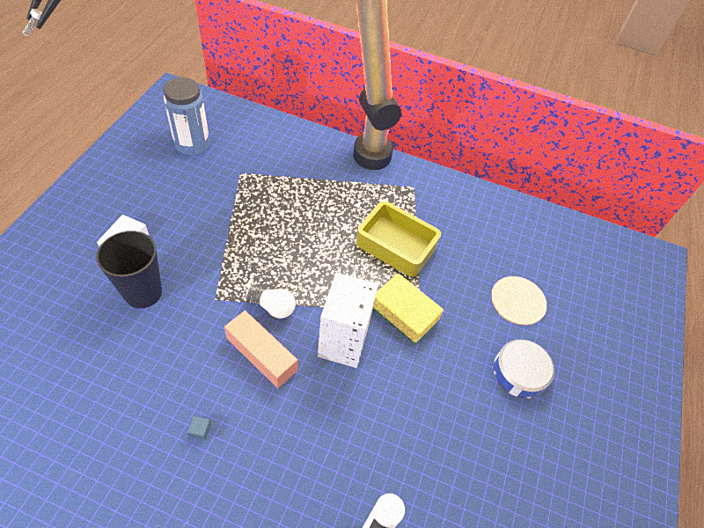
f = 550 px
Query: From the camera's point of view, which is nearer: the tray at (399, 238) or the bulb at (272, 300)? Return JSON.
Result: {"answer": "bulb"}
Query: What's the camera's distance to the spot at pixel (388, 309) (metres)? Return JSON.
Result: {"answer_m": 0.858}
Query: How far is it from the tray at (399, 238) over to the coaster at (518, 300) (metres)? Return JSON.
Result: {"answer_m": 0.231}
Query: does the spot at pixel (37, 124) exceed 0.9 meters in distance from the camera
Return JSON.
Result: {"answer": true}
